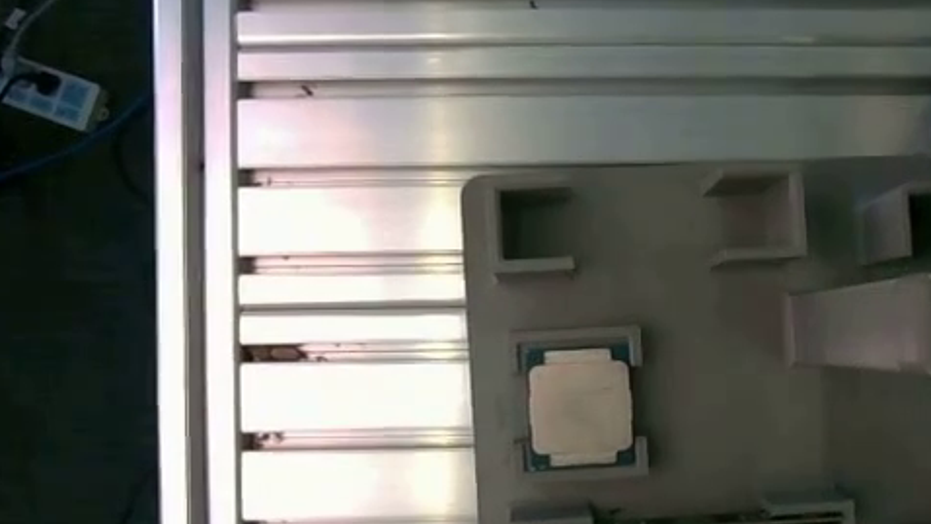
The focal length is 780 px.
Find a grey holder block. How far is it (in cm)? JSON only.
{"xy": [928, 322], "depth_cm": 20.8}
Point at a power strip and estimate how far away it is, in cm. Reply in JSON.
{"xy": [78, 102], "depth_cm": 114.4}
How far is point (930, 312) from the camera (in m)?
0.207
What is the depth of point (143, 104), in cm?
115.4
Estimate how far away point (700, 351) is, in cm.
34.3
